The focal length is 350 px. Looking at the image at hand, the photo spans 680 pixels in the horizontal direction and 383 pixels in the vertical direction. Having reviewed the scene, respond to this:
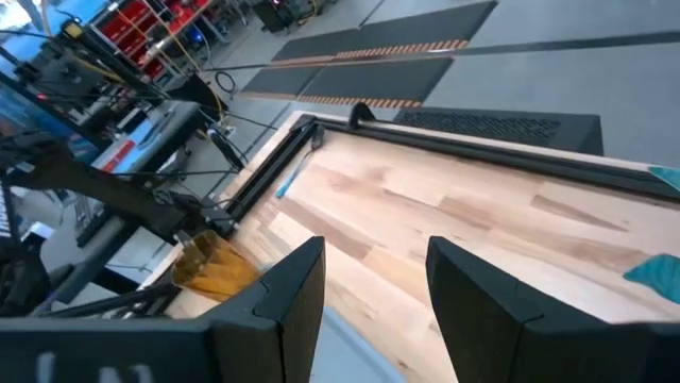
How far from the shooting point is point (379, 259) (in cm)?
52.2

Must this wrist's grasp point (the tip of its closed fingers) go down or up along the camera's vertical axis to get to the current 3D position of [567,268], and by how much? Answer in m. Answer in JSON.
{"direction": "down", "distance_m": 0.059}

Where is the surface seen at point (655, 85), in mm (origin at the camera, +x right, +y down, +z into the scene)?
(1344, -484, 1472)

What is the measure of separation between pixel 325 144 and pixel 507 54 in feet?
6.217

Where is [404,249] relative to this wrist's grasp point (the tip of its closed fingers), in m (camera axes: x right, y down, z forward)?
(0.078, 0.058, 0.399)

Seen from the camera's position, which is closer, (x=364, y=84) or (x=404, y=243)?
(x=404, y=243)

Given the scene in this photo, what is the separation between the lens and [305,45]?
4636 millimetres

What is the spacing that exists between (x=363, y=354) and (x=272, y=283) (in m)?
0.406

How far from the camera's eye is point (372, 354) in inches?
16.79

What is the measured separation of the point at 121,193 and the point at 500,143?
64.1 cm

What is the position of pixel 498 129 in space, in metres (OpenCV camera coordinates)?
(0.419, -0.184, 0.928)

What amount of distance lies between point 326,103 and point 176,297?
2674 mm

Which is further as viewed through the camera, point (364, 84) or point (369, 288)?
point (364, 84)

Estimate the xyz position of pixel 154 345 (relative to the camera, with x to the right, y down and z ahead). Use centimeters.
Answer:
(-2.0, 1.5, 3.5)

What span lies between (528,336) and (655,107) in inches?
74.21

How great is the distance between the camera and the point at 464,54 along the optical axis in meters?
2.431

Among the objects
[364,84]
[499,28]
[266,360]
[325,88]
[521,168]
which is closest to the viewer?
[266,360]

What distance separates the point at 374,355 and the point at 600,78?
188.8 cm

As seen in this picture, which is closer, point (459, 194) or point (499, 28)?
point (459, 194)

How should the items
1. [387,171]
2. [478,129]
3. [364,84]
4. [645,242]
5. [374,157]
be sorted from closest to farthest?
[645,242] → [387,171] → [374,157] → [478,129] → [364,84]

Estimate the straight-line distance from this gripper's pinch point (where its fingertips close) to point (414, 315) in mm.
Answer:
364

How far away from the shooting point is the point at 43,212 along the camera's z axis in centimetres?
182.3

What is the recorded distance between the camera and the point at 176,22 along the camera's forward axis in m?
5.569

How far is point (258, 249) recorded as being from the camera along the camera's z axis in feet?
2.320

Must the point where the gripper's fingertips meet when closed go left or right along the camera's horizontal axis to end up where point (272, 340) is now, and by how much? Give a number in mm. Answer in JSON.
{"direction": "left", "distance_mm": 23}

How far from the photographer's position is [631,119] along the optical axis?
143.3 cm

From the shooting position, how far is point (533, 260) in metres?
0.398
